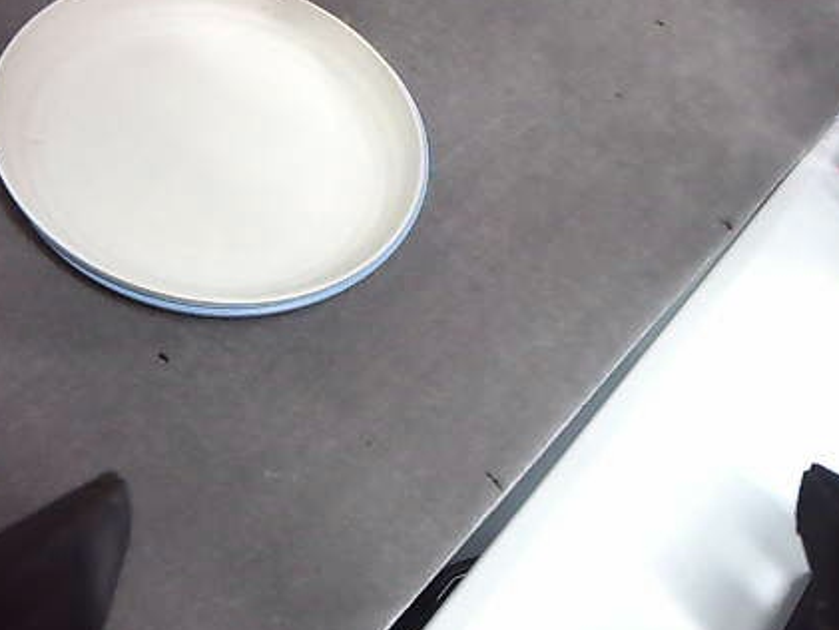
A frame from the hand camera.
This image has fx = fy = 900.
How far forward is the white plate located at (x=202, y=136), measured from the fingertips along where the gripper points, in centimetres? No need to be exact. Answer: 35
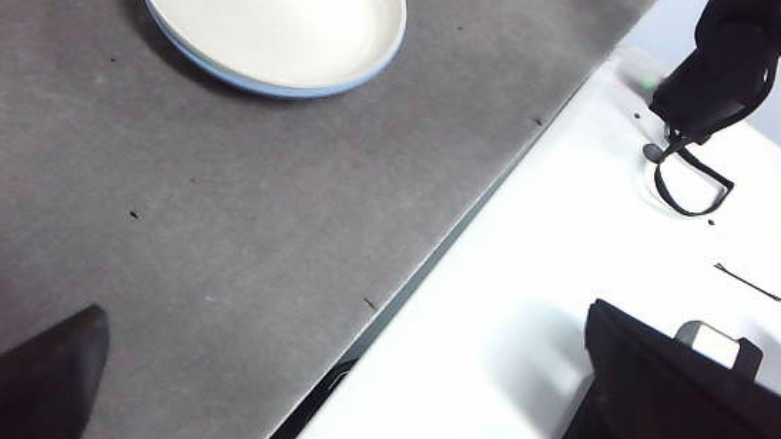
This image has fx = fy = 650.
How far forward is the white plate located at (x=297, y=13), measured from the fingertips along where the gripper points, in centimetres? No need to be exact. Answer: 41
